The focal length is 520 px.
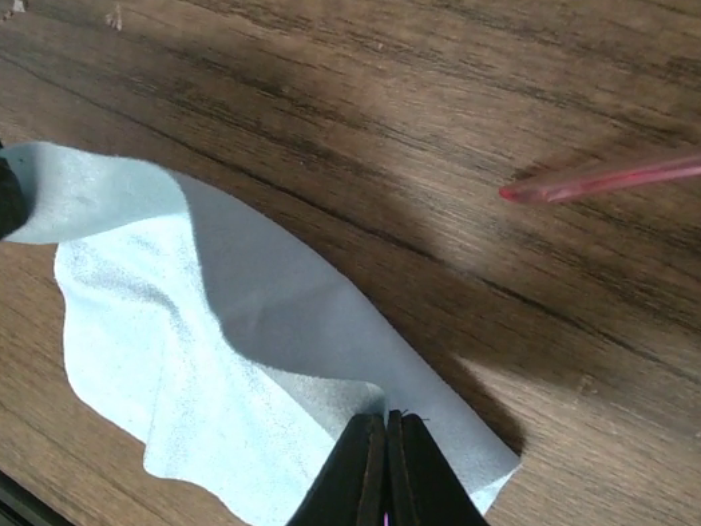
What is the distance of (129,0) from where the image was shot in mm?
121

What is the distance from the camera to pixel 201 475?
165 mm

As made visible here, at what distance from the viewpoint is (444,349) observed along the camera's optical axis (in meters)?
0.114

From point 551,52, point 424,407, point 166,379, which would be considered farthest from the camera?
point 166,379

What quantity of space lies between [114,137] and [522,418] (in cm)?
12.1

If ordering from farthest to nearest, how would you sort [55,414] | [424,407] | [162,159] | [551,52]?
[55,414]
[162,159]
[424,407]
[551,52]

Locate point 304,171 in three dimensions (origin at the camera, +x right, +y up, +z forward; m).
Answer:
(-0.010, 0.020, 0.115)

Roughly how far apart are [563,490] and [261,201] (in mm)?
94

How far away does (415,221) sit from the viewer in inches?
4.21

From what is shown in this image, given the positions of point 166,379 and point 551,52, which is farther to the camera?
point 166,379

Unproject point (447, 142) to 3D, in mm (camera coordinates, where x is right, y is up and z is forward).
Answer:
(19, 23, 98)

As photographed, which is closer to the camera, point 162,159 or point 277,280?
point 277,280

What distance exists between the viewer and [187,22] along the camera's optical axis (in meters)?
0.116

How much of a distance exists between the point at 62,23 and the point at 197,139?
48mm

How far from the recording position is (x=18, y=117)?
0.152m

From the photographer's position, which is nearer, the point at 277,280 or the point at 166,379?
the point at 277,280

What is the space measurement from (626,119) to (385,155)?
0.044m

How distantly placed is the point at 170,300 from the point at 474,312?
0.278ft

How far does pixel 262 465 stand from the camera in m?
0.150

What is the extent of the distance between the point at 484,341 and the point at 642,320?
30 mm

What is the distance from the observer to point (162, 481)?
18.1cm

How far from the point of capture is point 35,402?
0.663 ft

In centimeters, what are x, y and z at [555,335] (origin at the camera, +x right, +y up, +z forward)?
(4.1, -1.4, 10.1)
